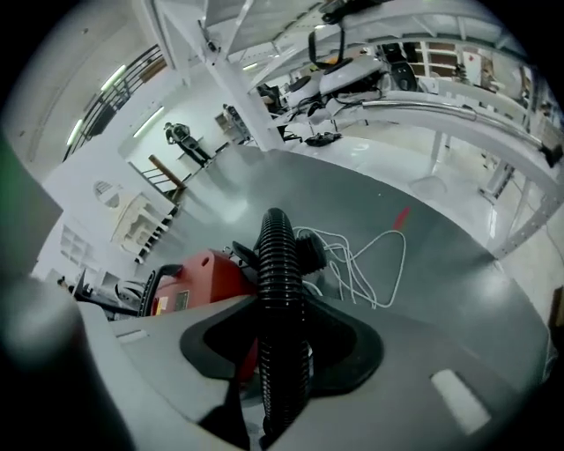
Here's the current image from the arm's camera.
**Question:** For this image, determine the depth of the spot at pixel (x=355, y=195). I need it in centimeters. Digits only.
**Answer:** 59.6

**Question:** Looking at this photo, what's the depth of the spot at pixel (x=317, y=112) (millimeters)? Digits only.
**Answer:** 567

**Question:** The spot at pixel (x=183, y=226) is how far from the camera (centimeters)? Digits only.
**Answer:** 146.9

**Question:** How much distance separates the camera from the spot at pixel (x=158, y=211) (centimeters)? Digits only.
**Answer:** 184.4

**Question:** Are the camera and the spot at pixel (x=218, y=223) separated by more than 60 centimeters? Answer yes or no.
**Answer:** Yes.

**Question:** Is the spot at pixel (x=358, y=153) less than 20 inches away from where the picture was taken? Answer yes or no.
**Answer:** No.

